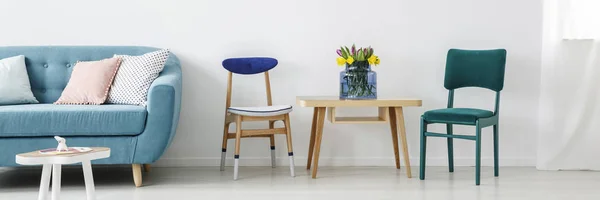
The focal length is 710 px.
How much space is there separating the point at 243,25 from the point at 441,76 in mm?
1276

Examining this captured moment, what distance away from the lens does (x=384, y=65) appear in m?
4.48

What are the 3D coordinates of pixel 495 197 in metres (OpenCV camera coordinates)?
(0.92, 0.46, 3.35)

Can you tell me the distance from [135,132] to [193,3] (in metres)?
1.17

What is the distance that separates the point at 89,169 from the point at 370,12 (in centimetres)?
215

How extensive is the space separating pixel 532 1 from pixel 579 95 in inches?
25.3

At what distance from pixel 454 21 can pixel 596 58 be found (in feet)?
2.86

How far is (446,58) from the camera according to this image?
172 inches

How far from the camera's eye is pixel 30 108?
354cm

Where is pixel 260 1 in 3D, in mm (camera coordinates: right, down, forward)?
(-245, -611, 4434)

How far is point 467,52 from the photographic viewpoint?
4191mm

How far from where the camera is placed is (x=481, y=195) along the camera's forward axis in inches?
134

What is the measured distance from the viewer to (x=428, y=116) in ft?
12.7

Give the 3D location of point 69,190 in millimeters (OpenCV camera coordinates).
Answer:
(-1156, 454, 3582)

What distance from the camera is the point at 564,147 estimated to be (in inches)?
172

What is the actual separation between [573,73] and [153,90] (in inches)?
99.5

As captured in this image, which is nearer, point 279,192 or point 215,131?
point 279,192

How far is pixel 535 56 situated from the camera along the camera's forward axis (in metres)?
4.45

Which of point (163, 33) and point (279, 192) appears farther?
point (163, 33)

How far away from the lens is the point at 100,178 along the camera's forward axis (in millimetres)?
3957
